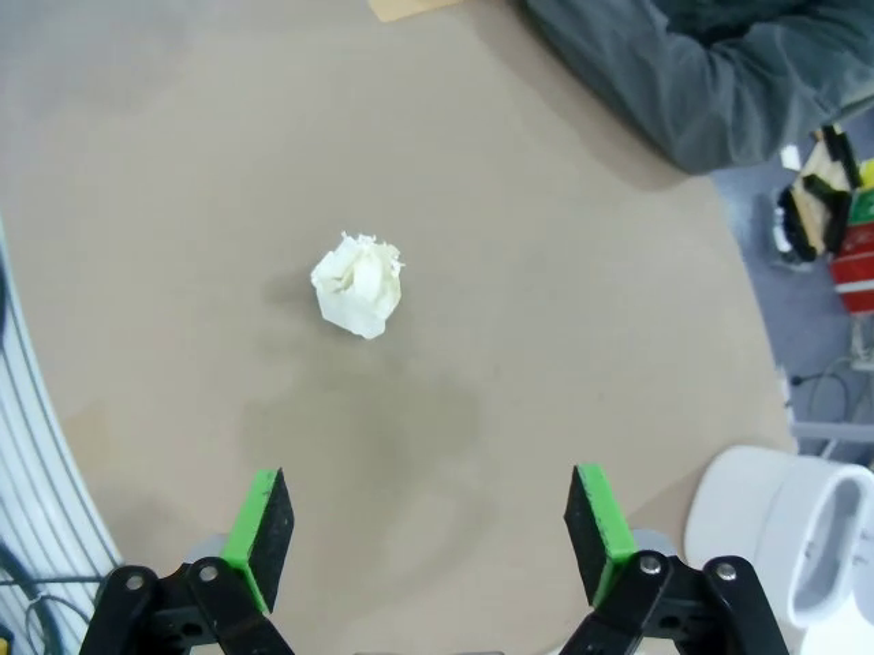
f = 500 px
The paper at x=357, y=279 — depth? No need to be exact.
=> About 0.29 m
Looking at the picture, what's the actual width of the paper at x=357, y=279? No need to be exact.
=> About 0.05 m
